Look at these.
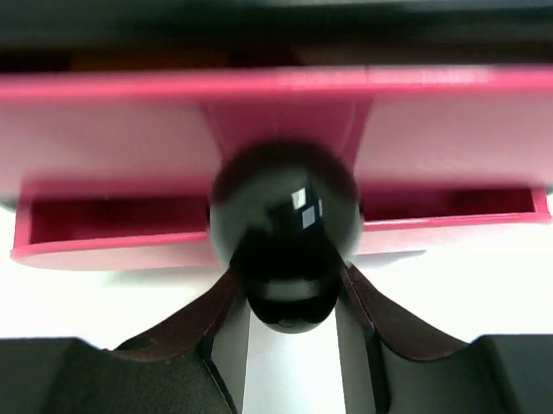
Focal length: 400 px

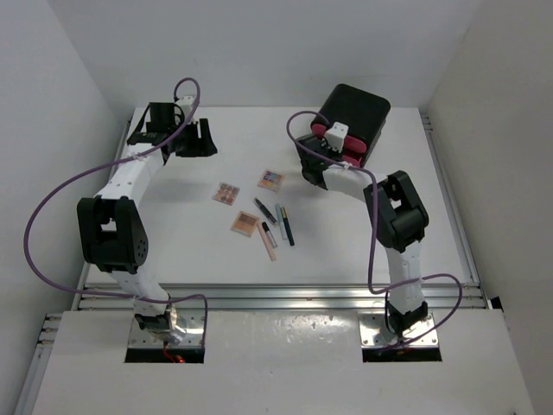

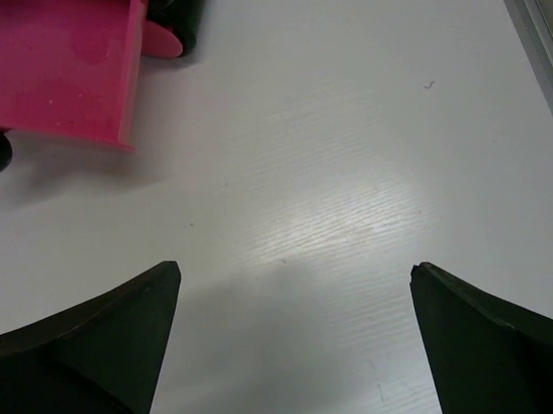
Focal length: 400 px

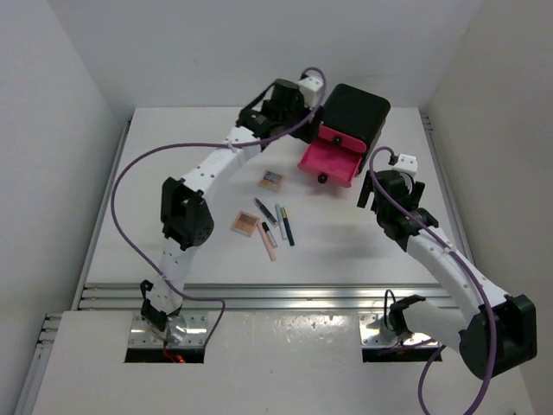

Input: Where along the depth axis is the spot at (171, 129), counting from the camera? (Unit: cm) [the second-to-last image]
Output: 32.1 centimetres or so.
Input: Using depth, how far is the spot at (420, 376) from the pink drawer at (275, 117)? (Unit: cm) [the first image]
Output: The distance is about 4.8 centimetres.
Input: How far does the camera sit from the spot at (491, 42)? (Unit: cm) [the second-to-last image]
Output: 32.9 centimetres or so.
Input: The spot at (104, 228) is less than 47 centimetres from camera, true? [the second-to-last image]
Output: Yes
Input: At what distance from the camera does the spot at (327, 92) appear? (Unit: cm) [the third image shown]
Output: Somewhere near 32.4 centimetres.
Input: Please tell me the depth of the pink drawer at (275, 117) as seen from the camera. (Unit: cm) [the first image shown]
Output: That's 7.2 centimetres.
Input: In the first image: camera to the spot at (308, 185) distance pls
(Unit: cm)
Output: The depth is 8.2 centimetres.
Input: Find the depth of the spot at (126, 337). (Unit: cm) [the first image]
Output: The depth is 21.9 centimetres.
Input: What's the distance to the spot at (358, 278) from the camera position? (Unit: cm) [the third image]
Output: About 30.0 centimetres.
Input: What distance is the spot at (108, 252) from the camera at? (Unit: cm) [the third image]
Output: Depth: 30.7 centimetres.
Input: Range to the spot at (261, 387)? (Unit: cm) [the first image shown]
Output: 20.9 centimetres, roughly.
